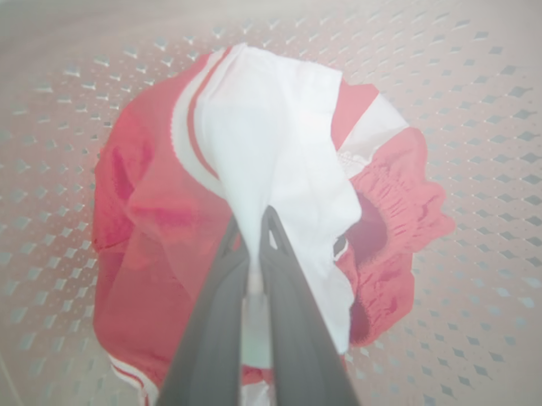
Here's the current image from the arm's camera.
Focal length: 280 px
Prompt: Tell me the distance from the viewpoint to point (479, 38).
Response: 136 mm.

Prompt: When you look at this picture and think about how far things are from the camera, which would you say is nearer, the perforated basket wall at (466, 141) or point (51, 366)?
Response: Point (51, 366).

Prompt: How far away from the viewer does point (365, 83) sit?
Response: 188 mm.

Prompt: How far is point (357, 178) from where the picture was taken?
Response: 141 mm.

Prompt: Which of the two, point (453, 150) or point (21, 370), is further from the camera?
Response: Point (453, 150).

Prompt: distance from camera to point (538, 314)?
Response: 162 mm.

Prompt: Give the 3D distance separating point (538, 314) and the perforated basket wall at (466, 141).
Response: 115 mm.

